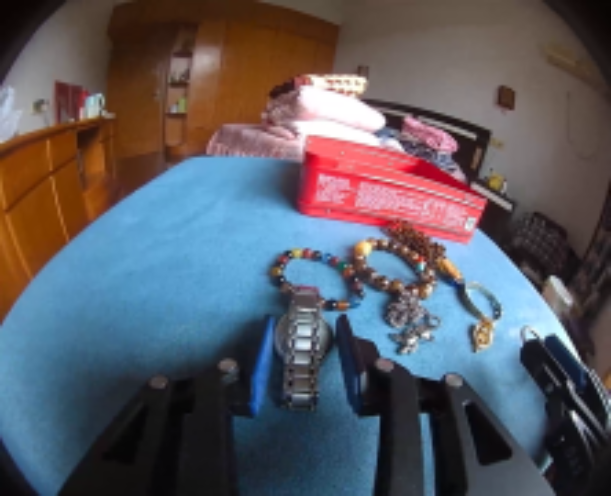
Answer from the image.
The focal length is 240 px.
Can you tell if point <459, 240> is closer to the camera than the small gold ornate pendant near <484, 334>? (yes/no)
no
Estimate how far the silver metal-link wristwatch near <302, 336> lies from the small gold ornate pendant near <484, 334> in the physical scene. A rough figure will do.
5in
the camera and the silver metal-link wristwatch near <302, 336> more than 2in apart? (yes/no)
yes
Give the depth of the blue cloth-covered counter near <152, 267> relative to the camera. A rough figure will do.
6in
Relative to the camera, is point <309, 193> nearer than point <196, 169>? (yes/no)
yes
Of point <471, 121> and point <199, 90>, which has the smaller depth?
point <471, 121>
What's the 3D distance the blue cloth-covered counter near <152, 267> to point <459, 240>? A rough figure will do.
14in
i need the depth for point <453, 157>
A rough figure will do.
79in
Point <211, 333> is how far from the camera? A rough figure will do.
5in
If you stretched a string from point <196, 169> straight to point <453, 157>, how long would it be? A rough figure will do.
104in
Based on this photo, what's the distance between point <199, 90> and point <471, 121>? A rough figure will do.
133in
